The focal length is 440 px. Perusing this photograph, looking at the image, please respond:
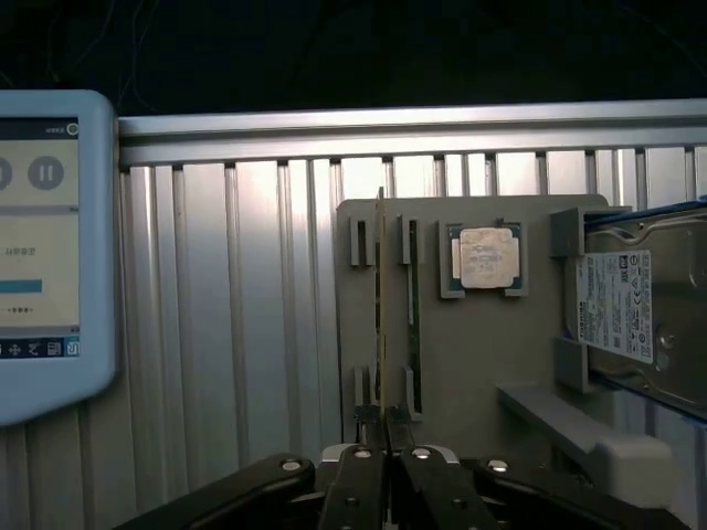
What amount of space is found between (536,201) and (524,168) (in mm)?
28

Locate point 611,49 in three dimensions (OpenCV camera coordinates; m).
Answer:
(0.714, -0.611, 1.185)

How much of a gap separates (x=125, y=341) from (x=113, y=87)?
109.6cm

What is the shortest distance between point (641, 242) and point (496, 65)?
3.532 ft

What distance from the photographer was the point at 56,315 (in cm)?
29.2

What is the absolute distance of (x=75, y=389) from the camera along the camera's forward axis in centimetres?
28.7

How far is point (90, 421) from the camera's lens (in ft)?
1.07

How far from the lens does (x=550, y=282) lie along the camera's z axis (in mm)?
329

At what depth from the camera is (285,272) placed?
0.33 metres

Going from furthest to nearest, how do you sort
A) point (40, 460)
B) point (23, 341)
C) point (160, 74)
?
point (160, 74)
point (40, 460)
point (23, 341)

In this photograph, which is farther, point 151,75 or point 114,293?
point 151,75

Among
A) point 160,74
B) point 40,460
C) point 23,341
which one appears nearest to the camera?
point 23,341

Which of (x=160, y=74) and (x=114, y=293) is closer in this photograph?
(x=114, y=293)

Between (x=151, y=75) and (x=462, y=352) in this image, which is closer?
(x=462, y=352)

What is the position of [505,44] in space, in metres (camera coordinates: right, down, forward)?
(0.409, -0.604, 1.153)

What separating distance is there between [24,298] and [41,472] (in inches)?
5.43

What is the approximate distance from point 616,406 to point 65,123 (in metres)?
0.46

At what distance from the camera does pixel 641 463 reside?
19.2cm

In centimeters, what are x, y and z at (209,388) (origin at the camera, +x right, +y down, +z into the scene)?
(-10.8, 8.9, 32.9)

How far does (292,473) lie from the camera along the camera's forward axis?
0.09 m

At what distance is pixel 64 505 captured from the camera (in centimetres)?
32.5

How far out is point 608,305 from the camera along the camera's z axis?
270mm

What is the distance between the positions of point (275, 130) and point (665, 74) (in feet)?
4.42
